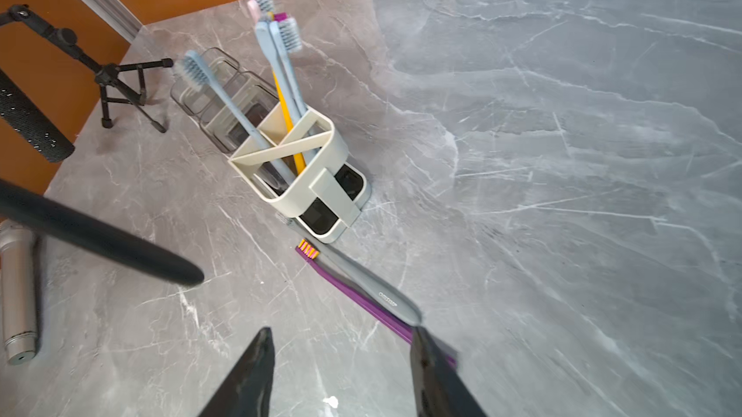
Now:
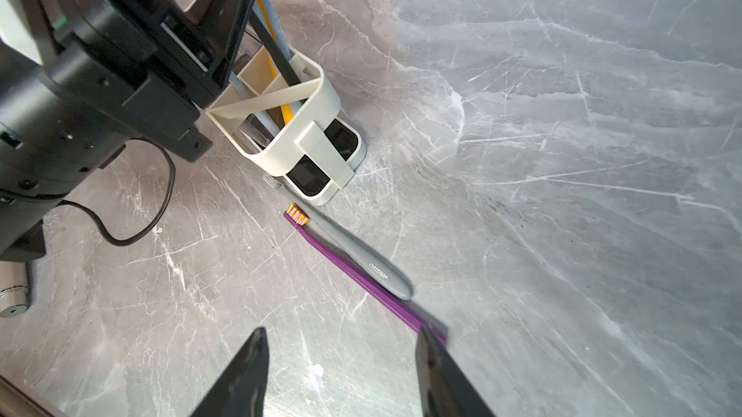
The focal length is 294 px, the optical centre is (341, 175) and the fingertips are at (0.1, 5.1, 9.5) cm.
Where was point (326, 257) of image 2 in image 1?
[337, 288]
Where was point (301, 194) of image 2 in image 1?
[312, 233]
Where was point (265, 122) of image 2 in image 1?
[279, 167]
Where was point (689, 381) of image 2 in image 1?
[684, 391]
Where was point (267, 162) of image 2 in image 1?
[283, 206]
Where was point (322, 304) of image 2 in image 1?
[334, 335]
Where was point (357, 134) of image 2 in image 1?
[362, 175]
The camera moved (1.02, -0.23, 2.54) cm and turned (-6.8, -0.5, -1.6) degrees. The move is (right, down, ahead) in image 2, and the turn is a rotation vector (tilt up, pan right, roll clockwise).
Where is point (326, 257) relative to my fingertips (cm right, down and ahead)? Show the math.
Match in image 1: (337, 288)
Lens distortion: small
Corrected for the turn = (337, 288) rotated by (6.8, 0.5, 1.6) degrees = (337, 249)
Disparity in x = 337 - 326 = 11 px
Pixels from centre = 337 - 341 = -4 px
Depth = (focal length · move right - pixels from centre · move ahead) / disparity = (294 · 1.02 - (-4) · 2.54) / 11 = (299.88 - (-10.16)) / 11 = 310.04 / 11 = 28.2 cm
Right of the camera ≈ -1.4 cm
Down from the camera ≈ 7.3 cm
Offset = (right, down, depth) - fingertips = (-1.4, 7.3, 28.2) - (0.1, 5.1, 9.5) = (-1.5, 2.2, 18.7) cm
Is that point where the fingertips would close? no
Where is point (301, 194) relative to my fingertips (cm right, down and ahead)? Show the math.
Match in image 1: (312, 233)
Lens distortion: small
Corrected for the turn = (312, 233) rotated by (6.8, 0.5, 1.6) degrees = (314, 197)
Disparity in x = 314 - 301 = 13 px
Pixels from centre = 314 - 341 = -27 px
Depth = (focal length · move right - pixels from centre · move ahead) / disparity = (294 · 1.02 - (-27) · 2.54) / 13 = (299.88 - (-68.58)) / 13 = 368.46 / 13 = 28.3 cm
Right of the camera = (x - centre x) · depth / focal length = (301 - 341) · 28.3 / 294 = -3.9 cm
Down from the camera = (y - centre y) · depth / focal length = (194 - 175) · 28.3 / 294 = 1.8 cm
Offset = (right, down, depth) - fingertips = (-3.9, 1.8, 28.3) - (0.1, 5.1, 9.5) = (-4.0, -3.3, 18.8) cm
Is that point where the fingertips would close? no
